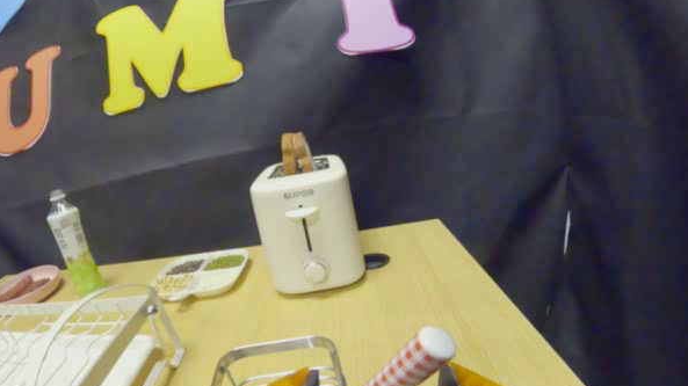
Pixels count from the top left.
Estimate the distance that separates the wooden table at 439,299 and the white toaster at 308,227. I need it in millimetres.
Somewhere around 174 millimetres.
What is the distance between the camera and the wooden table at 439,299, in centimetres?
Depth: 39.5 centimetres.
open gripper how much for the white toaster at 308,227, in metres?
Close to 0.115 metres.
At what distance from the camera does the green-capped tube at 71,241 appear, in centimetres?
45.2 centimetres from the camera.
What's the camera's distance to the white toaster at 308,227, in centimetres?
42.5 centimetres, roughly.
